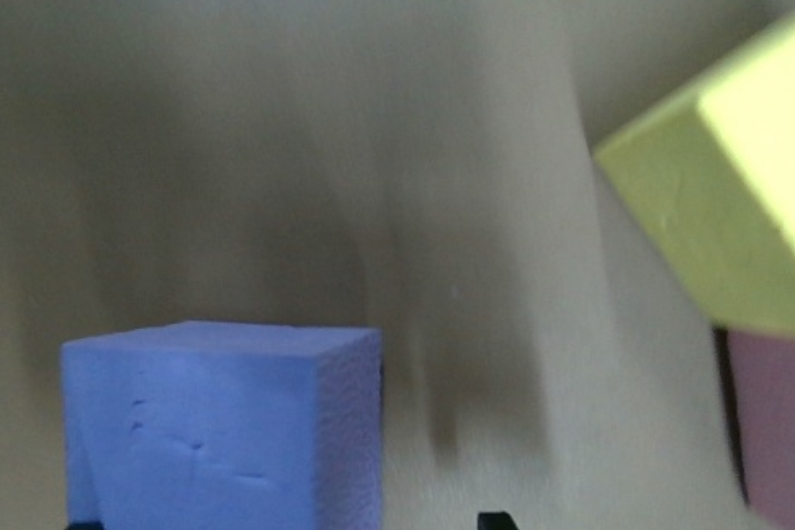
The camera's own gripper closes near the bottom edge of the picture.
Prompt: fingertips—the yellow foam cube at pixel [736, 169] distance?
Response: 13 cm

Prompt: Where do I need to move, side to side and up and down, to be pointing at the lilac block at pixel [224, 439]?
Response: 1 cm to the left; 3 cm up

